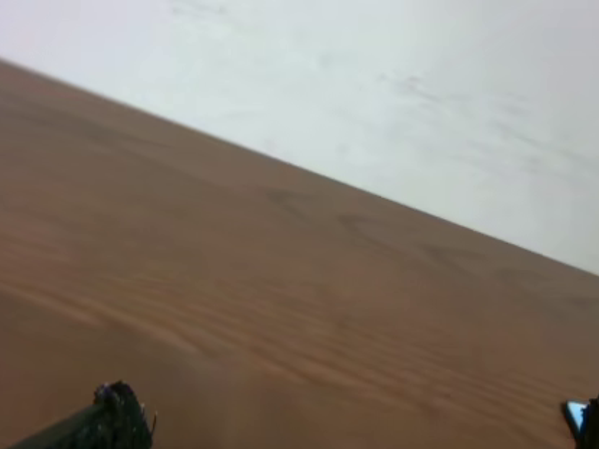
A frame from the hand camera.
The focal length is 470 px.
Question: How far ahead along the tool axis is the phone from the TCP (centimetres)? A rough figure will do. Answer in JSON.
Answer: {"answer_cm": 22}

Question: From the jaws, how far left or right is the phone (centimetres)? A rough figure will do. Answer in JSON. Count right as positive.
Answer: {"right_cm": 17}

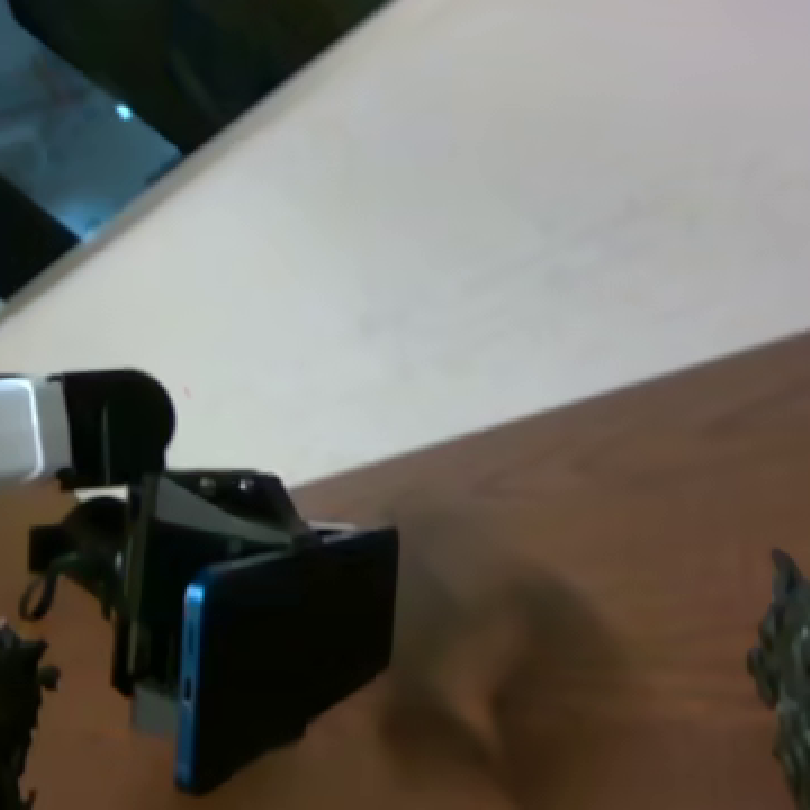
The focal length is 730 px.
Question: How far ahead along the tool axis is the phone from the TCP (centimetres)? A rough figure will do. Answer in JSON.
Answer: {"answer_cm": 14}

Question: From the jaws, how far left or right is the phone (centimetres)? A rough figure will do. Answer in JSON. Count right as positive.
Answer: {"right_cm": -3}

